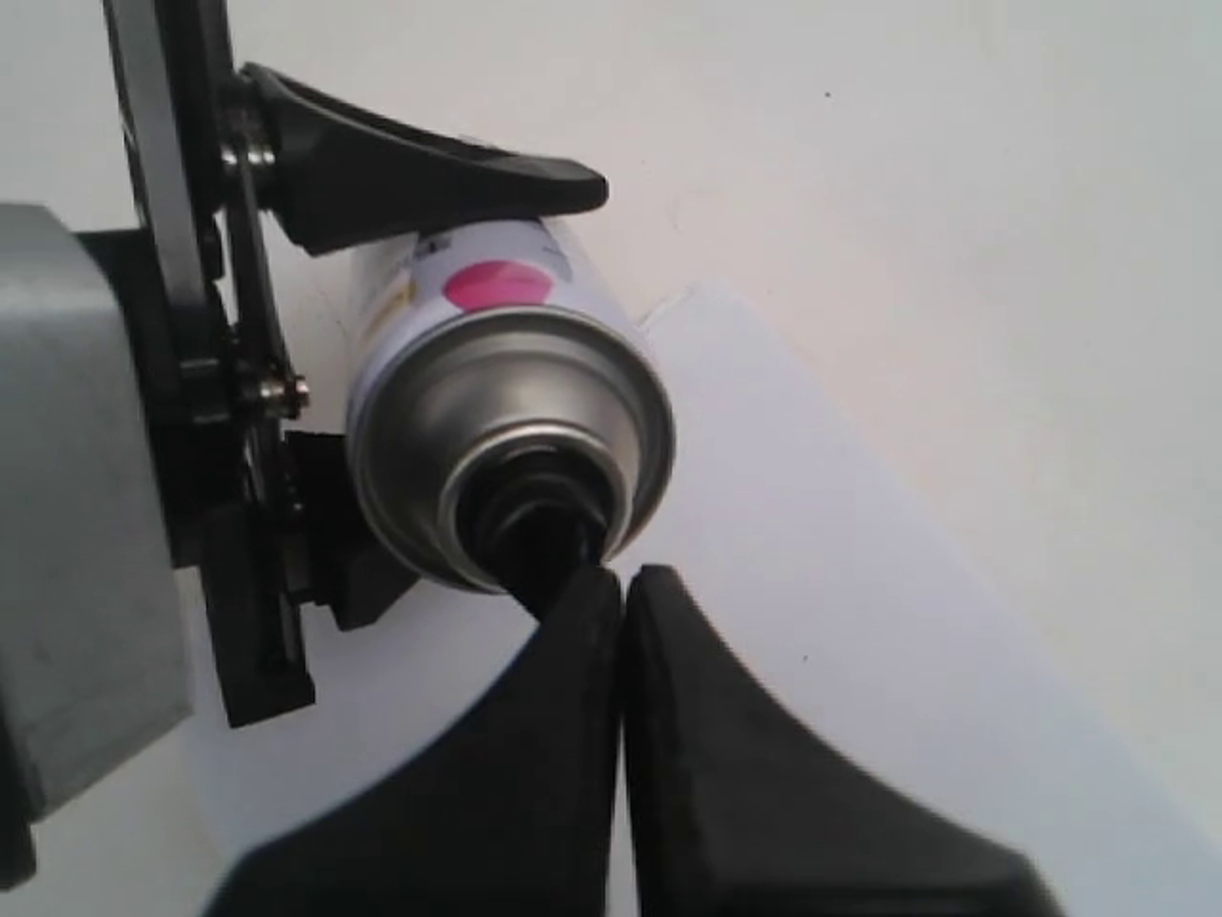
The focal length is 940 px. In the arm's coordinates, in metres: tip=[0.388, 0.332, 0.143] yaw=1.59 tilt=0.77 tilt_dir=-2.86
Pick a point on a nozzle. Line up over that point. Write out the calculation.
Nozzle: at (539, 522)
Spot straight below the gripper: (741, 748)
Gap right in the image ≈ -0.016 m
Gap up in the image ≈ 0.025 m
Image right, in the arm's axes = (cos(yaw), sin(yaw)) = (cos(1.59), sin(1.59)) = (-0.019, 1.000)
Image up, in the arm's axes = (-sin(yaw), cos(yaw)) = (-1.000, -0.019)
Move = gap right * image right + gap up * image up = -0.016 * (-0.019, 1.000) + 0.025 * (-1.000, -0.019) = (-0.025, -0.016) m
New position = tip + move = (0.388, 0.332) + (-0.025, -0.016) = (0.363, 0.316) m
Length of the move = sqrt((-0.025)^2 + (-0.016)^2) = 0.030 m
Already lined up (within 0.02 m)? 0.030 >= 0.02, so no
